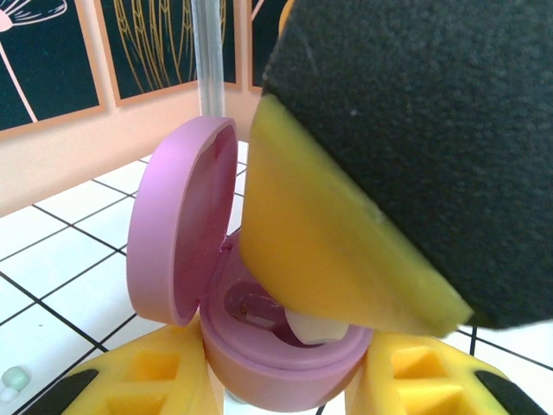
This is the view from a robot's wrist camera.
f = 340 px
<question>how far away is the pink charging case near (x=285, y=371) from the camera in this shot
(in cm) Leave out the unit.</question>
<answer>6.3</answer>
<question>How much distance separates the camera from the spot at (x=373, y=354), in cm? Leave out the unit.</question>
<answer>6.8</answer>
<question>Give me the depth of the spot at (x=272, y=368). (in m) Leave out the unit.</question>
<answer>0.063</answer>
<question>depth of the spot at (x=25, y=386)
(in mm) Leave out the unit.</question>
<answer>280</answer>
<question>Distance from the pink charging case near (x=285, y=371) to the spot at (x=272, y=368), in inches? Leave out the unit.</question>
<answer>0.1</answer>
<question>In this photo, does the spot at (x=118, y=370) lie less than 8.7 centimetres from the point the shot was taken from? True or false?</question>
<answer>true</answer>
